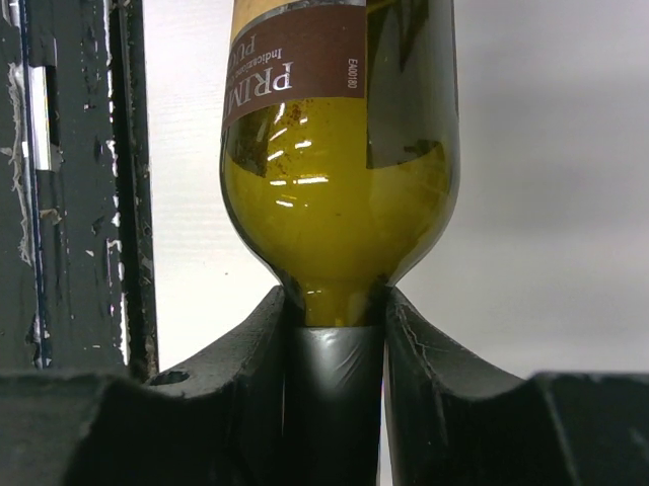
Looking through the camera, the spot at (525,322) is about 25 cm away.
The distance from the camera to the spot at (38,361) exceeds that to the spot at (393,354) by 20 cm.
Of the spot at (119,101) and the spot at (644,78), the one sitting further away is the spot at (119,101).
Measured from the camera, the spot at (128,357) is 29 cm away.
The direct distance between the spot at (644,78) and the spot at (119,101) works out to 32 cm.
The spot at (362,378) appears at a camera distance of 11 cm.
